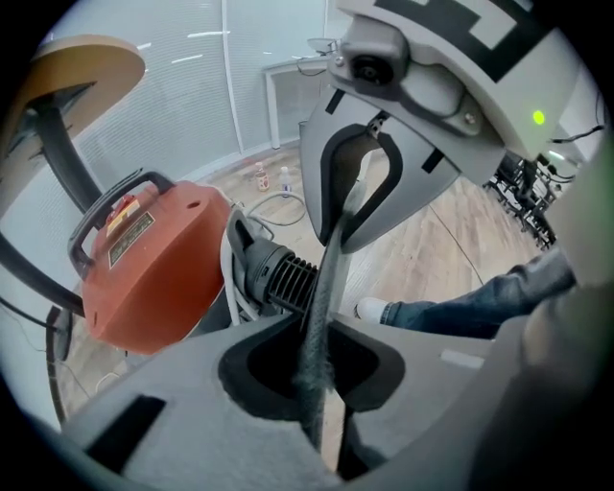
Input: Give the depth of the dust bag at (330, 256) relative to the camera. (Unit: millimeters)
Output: Approx. 103 mm
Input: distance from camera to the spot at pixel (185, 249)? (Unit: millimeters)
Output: Approx. 87 mm
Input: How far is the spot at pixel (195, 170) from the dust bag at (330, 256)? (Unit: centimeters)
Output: Approx. 132.5 cm
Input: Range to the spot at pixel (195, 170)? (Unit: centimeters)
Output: Approx. 90.0 cm
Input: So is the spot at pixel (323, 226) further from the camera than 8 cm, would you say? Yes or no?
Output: Yes
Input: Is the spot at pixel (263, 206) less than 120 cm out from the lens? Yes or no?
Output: Yes
